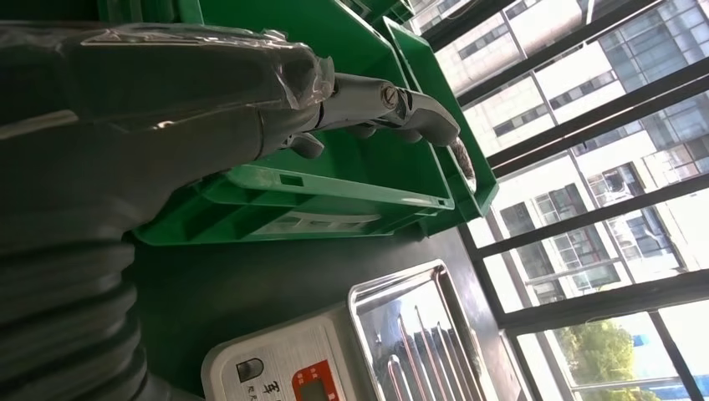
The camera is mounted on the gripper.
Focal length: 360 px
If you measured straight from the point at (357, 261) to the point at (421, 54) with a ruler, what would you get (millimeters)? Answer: 594
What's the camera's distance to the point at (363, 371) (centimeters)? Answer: 26.9
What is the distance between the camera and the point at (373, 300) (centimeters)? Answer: 30.4
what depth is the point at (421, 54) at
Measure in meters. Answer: 0.852
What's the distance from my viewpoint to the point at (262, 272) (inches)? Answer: 13.2
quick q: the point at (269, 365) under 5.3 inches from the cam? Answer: No
